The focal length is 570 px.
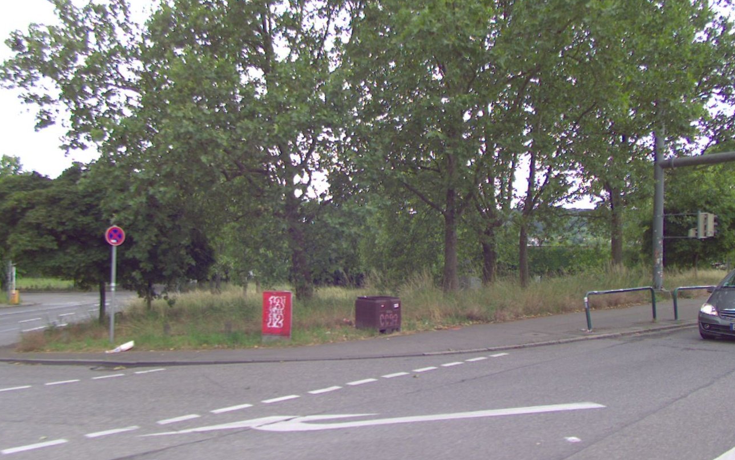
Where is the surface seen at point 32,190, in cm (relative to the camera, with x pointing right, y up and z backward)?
(-943, 107, -1533)

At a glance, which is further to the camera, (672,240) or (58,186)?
(672,240)

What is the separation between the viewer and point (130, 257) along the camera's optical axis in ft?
52.6

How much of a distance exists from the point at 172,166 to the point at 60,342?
16.4 ft

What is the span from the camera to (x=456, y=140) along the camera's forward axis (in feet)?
49.4

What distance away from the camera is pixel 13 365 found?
10.7m

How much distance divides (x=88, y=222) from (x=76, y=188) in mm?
1056

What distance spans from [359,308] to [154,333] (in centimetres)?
457

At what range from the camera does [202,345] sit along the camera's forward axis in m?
11.3

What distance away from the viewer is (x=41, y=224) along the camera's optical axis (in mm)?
14851

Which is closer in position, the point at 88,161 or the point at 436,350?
the point at 436,350

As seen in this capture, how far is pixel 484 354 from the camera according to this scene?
33.5 feet

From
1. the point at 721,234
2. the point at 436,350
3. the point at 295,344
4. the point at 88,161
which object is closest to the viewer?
the point at 436,350

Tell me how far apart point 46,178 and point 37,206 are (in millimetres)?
1815

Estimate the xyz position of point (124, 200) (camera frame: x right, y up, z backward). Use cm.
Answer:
(-574, 66, -1304)

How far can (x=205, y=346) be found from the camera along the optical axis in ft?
36.8

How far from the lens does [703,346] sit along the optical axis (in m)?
10.7

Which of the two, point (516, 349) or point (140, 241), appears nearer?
point (516, 349)

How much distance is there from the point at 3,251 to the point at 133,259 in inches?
176

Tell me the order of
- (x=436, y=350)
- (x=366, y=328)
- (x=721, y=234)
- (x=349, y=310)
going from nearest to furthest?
1. (x=436, y=350)
2. (x=366, y=328)
3. (x=349, y=310)
4. (x=721, y=234)

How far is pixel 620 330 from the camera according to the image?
43.0ft

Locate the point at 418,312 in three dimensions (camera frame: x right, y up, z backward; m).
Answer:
(1.27, -2.01, -14.23)

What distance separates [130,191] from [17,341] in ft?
15.4
